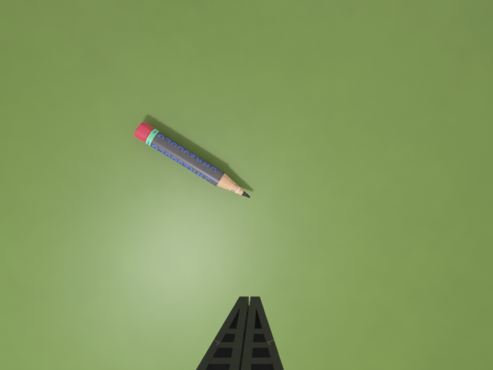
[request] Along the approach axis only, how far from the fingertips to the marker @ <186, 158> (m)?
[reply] Approx. 0.255m.
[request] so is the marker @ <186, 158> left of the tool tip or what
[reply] yes
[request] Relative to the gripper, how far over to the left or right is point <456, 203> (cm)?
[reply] Should be 21.2cm to the right.
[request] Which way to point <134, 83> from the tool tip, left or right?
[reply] From what I can see, left.
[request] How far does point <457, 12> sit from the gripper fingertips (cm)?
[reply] Around 36.6cm, I'd say.
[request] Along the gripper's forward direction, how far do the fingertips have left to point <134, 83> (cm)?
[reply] Approximately 27.3cm.
